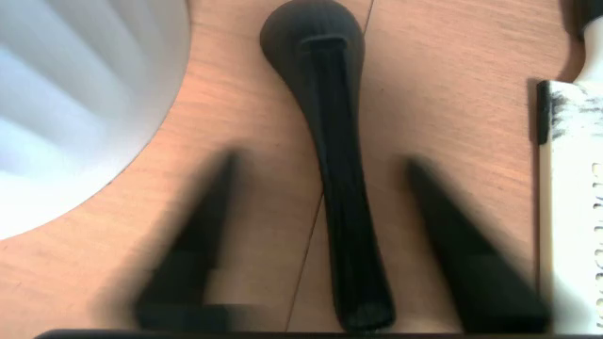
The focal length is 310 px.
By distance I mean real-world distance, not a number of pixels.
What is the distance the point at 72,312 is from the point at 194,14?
144 mm

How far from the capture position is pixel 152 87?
0.130m

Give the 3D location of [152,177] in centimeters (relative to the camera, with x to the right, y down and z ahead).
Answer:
(-6.6, 0.4, 13.7)

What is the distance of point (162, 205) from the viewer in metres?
0.134

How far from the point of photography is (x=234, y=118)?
0.141m

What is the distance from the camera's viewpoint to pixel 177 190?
0.444 ft

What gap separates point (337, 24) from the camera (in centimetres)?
11.7

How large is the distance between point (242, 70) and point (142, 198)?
0.074 m

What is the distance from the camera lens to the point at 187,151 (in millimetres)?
138

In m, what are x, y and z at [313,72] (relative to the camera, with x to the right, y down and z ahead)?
(0.005, -0.035, 0.113)

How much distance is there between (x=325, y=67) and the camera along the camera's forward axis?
113mm

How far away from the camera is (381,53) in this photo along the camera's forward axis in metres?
0.145

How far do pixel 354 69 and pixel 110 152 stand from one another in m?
0.105

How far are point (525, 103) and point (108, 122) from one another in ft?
0.591
